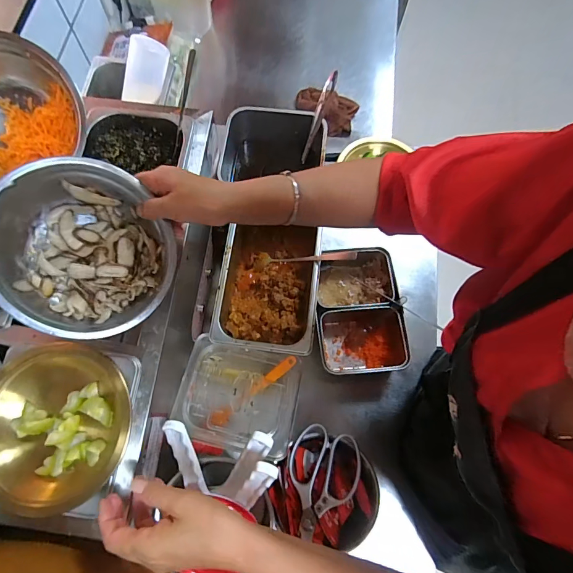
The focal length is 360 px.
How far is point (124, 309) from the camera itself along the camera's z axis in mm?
407

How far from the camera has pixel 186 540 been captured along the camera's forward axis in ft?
0.91

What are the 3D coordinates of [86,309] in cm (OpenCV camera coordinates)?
(-23.0, 2.7, 39.2)

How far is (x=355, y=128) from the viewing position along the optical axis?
2.840 feet

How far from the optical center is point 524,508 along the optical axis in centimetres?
26.2

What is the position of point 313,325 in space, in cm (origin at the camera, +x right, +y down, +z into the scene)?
(4.1, 6.3, 57.0)

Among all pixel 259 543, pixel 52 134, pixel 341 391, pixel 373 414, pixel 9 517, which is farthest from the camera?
pixel 341 391

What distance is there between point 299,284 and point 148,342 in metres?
0.29

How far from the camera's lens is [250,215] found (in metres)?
0.40

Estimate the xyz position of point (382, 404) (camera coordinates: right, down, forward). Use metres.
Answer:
(0.163, 0.206, 0.621)

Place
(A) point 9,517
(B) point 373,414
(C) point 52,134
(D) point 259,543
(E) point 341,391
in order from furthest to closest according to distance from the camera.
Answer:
(E) point 341,391 → (B) point 373,414 → (C) point 52,134 → (A) point 9,517 → (D) point 259,543

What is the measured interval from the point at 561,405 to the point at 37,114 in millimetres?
661

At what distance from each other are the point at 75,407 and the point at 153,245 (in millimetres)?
212

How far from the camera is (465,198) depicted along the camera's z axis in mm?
326

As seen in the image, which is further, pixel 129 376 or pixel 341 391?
pixel 341 391

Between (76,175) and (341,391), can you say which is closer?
(76,175)

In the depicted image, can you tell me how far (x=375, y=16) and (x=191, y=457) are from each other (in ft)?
3.78

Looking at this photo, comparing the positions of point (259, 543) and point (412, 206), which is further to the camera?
point (412, 206)

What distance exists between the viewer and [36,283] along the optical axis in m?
0.38

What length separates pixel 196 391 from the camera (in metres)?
0.52

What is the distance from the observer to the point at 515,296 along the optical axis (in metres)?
0.30

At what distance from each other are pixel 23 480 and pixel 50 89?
0.52 metres

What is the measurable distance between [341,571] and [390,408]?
0.34 m
